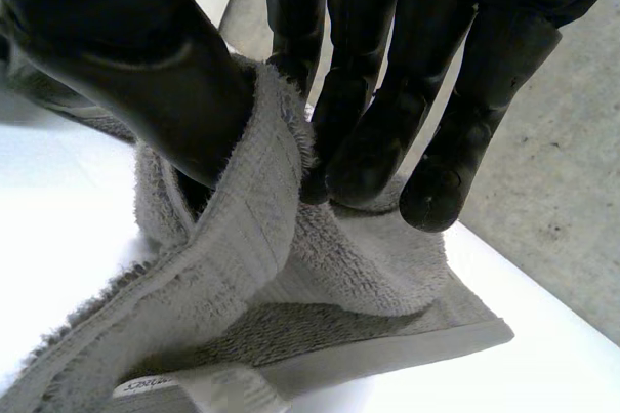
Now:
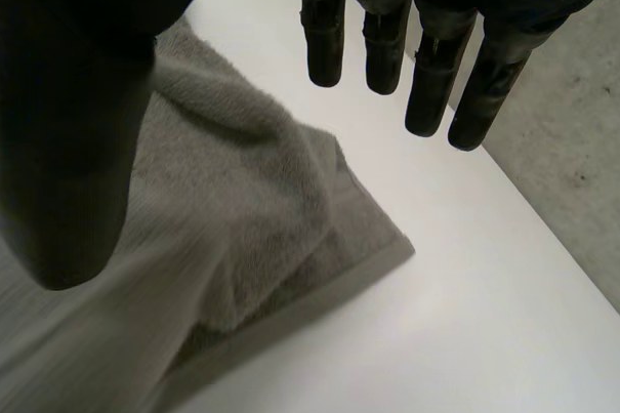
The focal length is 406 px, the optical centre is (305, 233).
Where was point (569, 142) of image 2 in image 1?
[534, 197]
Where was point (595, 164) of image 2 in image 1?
[566, 213]
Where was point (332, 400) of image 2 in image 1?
out of view
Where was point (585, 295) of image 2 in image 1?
[604, 348]
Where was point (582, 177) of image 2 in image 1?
[557, 228]
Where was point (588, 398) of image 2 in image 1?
out of view
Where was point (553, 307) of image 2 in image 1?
[592, 369]
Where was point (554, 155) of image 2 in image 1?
[523, 211]
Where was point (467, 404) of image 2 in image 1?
out of view
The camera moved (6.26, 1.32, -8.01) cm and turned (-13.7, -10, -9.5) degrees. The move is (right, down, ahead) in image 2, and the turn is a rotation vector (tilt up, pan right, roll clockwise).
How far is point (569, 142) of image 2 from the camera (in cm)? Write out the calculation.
Match in image 1: (534, 197)
Lens distortion: small
Without the rotation = (534, 197) rotated by (13.7, 10, 9.5) degrees = (664, 137)
Shift in x = 664 - 569 = 95 px
Pixels from centre = 664 - 305 = 359 px
Depth = (focal length × move right - pixels from centre × move ahead) / shift = (406 × 6.26 - 359 × (-8.01)) / 95 = (2541.56 - (-2875.59)) / 95 = 5417.15 / 95 = 57.0 cm
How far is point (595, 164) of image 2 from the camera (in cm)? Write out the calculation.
Match in image 1: (566, 213)
Lens distortion: small
Without the rotation = (566, 213) rotated by (13.7, 10, 9.5) degrees = (699, 161)
Shift in x = 699 - 595 = 104 px
Pixels from centre = 699 - 305 = 394 px
Depth = (focal length × move right - pixels from centre × move ahead) / shift = (406 × 6.26 - 394 × (-8.01)) / 104 = (2541.56 - (-3155.94)) / 104 = 5697.5 / 104 = 54.8 cm
